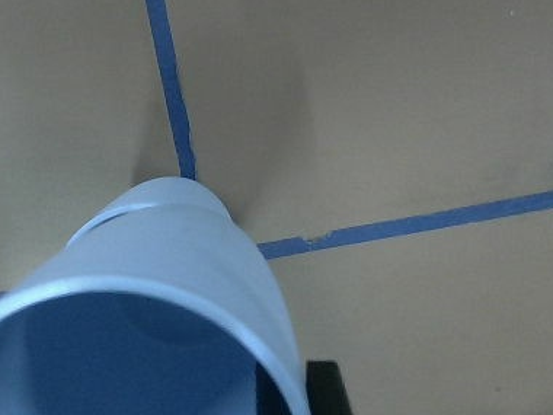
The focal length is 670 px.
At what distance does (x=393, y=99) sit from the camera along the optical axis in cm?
35.0

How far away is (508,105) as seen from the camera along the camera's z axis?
355mm

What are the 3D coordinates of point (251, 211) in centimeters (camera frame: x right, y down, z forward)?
(-1.4, 0.2, 36.3)

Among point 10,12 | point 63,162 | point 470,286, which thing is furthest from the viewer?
point 470,286

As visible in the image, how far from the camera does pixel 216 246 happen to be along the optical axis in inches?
6.93

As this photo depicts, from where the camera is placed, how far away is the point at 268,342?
5.26 inches

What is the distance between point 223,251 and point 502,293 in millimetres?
254

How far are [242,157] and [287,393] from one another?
230 mm

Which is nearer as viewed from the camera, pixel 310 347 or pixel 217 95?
pixel 217 95

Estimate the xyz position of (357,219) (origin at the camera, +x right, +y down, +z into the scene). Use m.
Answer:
(0.044, 0.006, 0.367)

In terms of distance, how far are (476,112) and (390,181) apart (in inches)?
2.25

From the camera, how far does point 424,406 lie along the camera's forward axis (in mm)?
401

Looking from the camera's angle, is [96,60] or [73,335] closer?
[73,335]

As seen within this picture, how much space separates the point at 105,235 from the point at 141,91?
0.19 meters

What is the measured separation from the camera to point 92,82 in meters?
0.34

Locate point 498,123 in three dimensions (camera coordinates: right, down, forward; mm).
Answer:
(117, -45, 357)

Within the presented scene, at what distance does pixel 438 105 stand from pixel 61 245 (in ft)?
0.70

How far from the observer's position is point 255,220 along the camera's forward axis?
1.195 feet

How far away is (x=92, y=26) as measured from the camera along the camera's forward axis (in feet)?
1.08

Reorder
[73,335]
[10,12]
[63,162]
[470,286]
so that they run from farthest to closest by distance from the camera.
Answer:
1. [470,286]
2. [63,162]
3. [10,12]
4. [73,335]

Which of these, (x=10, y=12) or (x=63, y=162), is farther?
(x=63, y=162)

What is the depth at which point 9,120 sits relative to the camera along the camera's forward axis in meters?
0.34

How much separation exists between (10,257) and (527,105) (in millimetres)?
287
